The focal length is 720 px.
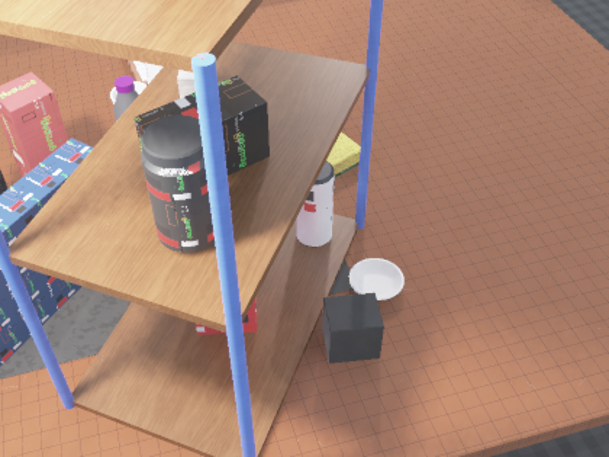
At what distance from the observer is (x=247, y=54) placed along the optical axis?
3.073ft

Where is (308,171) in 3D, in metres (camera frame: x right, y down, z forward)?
(0.003, -0.061, 0.779)

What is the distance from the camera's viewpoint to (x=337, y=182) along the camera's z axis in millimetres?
1192

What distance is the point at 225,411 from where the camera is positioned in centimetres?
89.1

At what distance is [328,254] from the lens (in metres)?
1.069

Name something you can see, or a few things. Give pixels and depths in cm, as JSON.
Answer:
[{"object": "can", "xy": [318, 211], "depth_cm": 101.9}, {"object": "box", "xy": [29, 121], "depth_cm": 102.1}, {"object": "jar", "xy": [177, 183], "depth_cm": 62.5}]

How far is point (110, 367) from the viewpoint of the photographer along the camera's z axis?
3.056 feet

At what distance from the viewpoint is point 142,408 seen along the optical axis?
0.892 meters

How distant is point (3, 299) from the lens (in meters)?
0.898

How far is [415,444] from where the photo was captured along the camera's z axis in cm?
87.8
